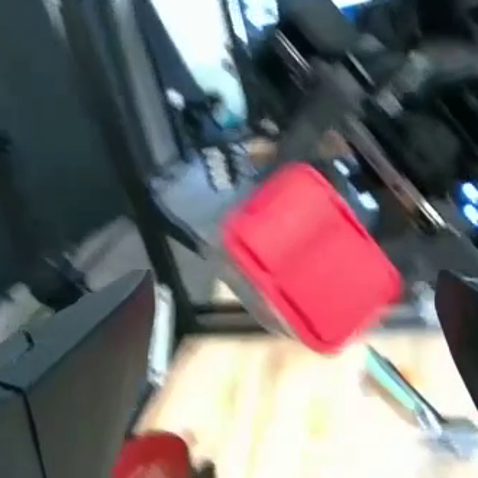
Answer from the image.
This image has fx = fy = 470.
sensor-to-plastic lid located at (307, 254) distance: 6.8 inches
the plastic lid located at (307, 254) - width: 1.8 inches
the plastic lid located at (307, 254) measured length: 2.5 inches
